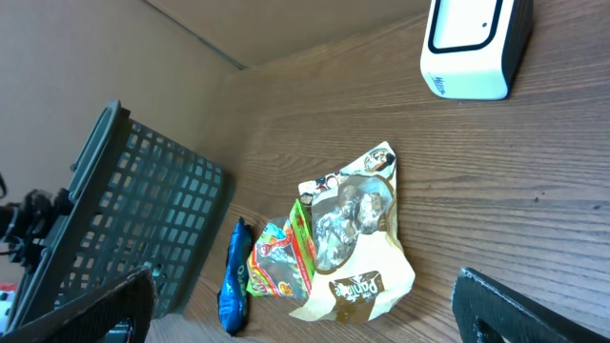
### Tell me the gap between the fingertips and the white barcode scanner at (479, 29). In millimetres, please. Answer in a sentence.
The white barcode scanner at (479, 29) lies roughly 331 mm from the fingertips.

